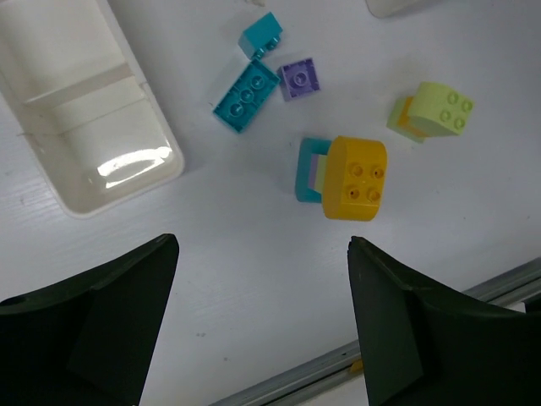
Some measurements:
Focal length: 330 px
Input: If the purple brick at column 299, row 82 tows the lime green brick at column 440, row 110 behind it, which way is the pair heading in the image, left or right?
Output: left
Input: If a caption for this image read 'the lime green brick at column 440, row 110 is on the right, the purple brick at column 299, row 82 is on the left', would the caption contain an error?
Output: no
